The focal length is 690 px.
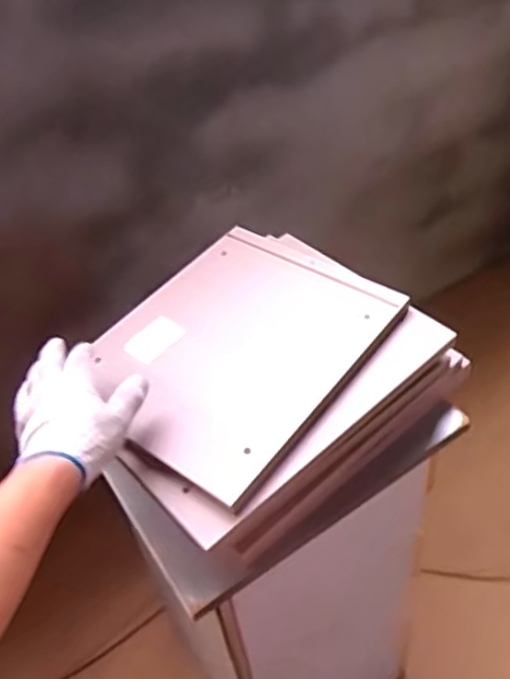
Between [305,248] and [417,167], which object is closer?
[305,248]

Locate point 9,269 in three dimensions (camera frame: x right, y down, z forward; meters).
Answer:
(-0.451, -0.131, 1.280)

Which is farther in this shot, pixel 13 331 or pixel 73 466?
pixel 13 331

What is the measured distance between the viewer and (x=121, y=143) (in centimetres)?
123.3

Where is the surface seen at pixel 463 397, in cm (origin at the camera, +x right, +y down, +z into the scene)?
(48.4, 13.5, 159.4)

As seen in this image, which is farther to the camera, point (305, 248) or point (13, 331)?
point (13, 331)

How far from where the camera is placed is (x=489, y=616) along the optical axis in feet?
4.781

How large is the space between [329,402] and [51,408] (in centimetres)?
27.8

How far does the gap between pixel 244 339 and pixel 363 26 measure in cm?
88.0

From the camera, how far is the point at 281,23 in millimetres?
1255

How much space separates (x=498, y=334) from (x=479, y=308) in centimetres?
9.0

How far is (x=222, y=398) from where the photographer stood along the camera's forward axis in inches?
28.81

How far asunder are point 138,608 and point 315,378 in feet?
3.336

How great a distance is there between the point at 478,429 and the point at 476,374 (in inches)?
8.34

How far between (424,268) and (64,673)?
1.313 m

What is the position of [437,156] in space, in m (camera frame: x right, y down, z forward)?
(0.464, -0.464, 1.711)

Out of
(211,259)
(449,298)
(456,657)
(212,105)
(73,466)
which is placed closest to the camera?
(73,466)

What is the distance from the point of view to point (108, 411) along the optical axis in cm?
64.2

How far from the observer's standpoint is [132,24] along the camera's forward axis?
1.118 metres

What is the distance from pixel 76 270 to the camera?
1347mm

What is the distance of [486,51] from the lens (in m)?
1.593

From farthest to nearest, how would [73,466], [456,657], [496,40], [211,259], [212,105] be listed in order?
1. [496,40]
2. [456,657]
3. [212,105]
4. [211,259]
5. [73,466]

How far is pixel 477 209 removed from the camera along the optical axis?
1894 mm
